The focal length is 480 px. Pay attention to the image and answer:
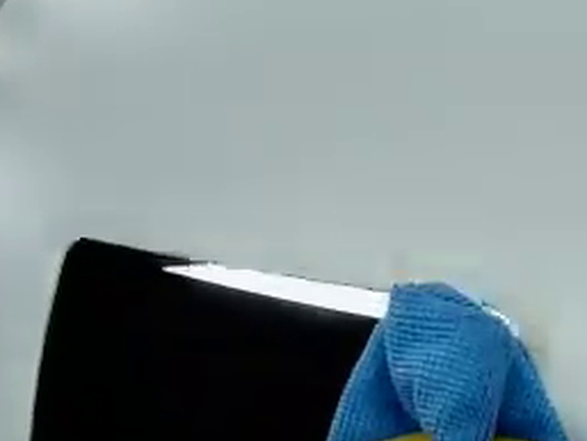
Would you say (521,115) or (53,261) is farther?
(53,261)

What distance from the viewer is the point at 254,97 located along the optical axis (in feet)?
0.727

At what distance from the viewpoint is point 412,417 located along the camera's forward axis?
3.92 inches

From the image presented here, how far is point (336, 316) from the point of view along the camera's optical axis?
0.152 m

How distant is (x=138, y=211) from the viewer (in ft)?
0.753

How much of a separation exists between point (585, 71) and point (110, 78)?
0.283m

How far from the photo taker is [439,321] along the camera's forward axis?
10.1 cm

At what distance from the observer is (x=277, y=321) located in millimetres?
162

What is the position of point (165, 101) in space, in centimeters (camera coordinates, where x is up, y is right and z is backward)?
(6.4, -7.4, -25.7)

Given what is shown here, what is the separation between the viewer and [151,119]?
0.256m

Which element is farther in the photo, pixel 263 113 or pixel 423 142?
pixel 263 113

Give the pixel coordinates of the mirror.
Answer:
[193, 387]

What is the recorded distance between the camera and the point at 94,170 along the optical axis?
267 millimetres

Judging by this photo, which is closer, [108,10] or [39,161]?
[39,161]

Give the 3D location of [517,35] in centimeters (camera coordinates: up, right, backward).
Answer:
(7.6, 8.6, -16.7)

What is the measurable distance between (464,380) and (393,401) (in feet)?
0.064

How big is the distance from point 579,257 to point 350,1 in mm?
164

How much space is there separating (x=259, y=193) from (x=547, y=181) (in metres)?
0.110
